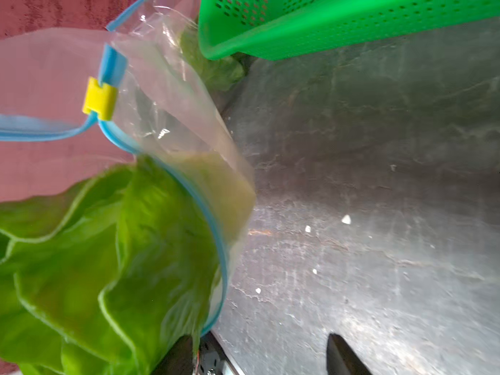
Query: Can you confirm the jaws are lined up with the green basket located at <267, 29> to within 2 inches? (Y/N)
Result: N.
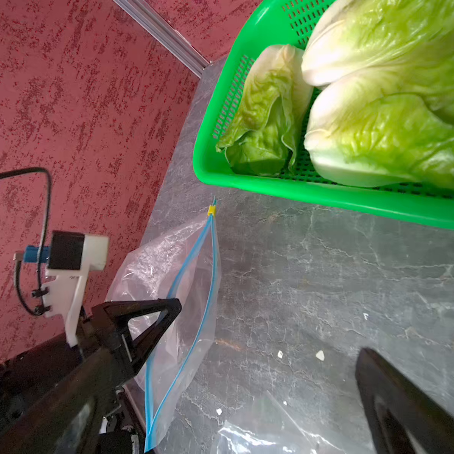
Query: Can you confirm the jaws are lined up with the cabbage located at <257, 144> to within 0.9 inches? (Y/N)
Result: N.
